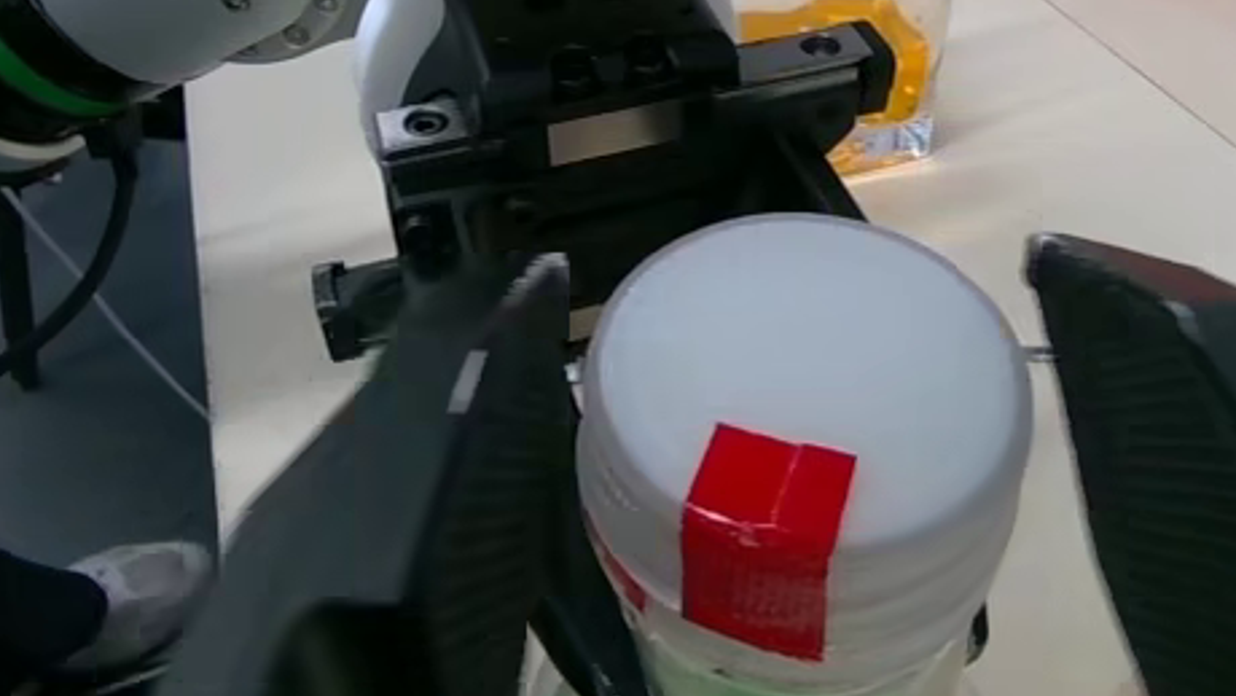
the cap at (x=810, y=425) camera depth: 8.0 cm
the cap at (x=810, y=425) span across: 3.4 cm
